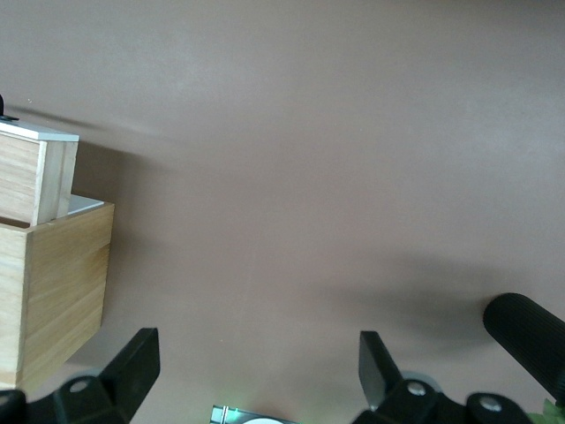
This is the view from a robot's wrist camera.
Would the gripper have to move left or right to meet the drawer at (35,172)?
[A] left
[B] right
A
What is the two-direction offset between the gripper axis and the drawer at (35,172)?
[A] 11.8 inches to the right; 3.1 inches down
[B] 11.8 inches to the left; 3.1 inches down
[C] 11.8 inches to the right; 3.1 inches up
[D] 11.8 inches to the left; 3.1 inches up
D
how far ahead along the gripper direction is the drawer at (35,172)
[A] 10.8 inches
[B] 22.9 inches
A
